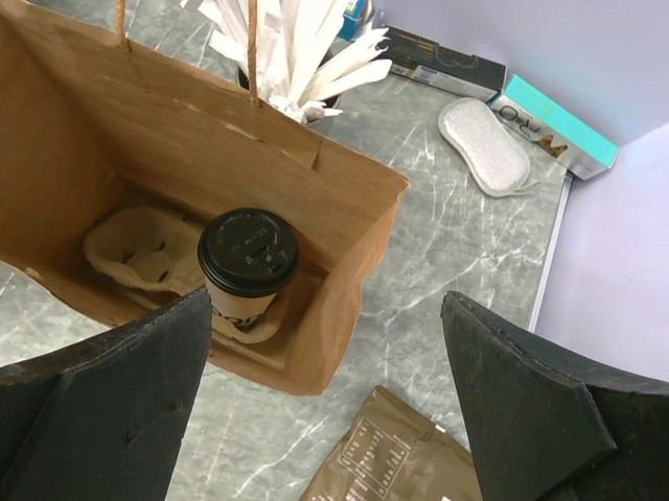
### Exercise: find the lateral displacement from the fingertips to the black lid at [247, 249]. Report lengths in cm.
7.9 centimetres to the left.

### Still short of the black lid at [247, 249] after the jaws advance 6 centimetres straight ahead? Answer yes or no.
Yes.

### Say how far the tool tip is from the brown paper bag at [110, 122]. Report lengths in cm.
27.4 centimetres.

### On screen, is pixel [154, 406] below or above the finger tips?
Below.

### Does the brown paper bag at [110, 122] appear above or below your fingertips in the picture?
Above.

